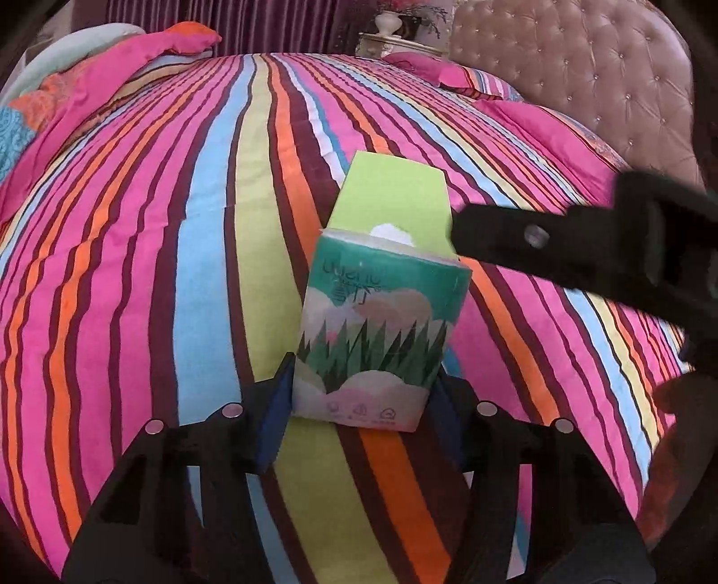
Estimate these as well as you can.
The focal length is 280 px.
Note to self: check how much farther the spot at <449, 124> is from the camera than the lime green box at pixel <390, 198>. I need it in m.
About 0.262 m

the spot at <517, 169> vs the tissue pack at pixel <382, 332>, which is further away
The spot at <517, 169>

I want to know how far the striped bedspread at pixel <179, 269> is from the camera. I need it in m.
About 0.131 m

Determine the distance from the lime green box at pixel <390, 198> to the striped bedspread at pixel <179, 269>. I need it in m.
About 0.119 m

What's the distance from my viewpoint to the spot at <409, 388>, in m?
About 0.092 m

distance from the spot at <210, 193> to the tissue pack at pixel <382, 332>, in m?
About 0.166 m

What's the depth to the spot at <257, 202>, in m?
About 0.173 m

